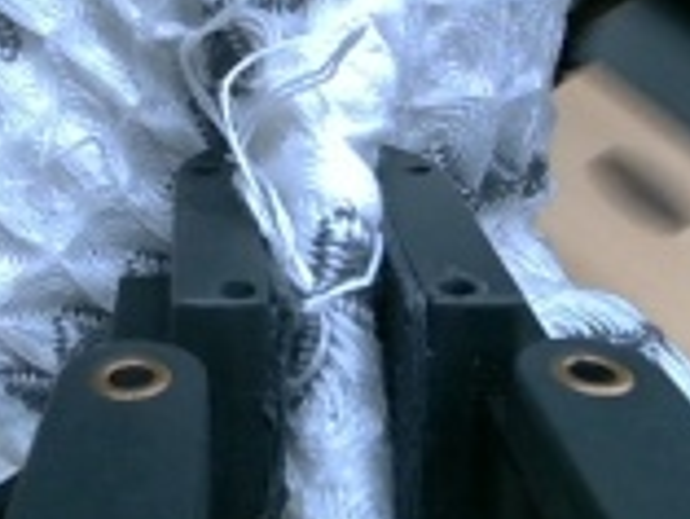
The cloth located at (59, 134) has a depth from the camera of 9.9 cm.
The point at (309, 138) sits 9.4 cm from the camera.
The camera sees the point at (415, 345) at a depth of 8.0 cm.
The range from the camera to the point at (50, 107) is 9.9 cm.
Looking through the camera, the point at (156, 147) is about 10.2 cm away.
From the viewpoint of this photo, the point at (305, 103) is 9.5 cm away.
